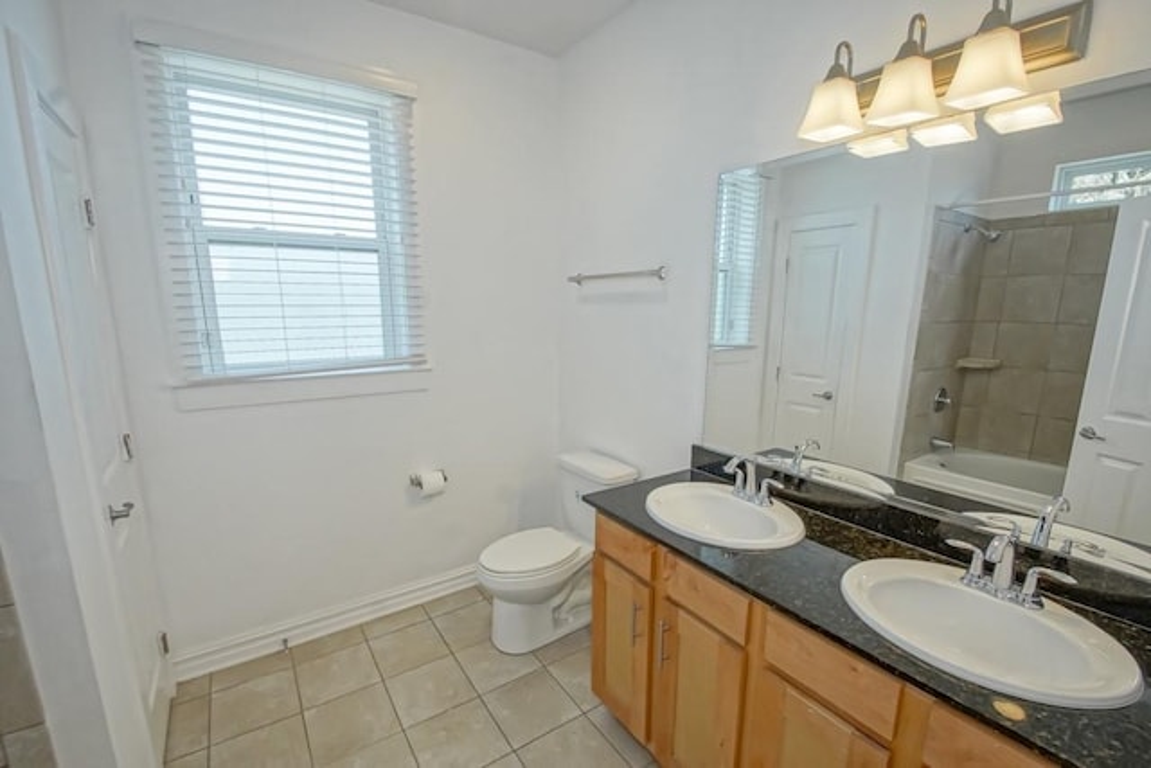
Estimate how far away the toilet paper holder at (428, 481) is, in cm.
236.7
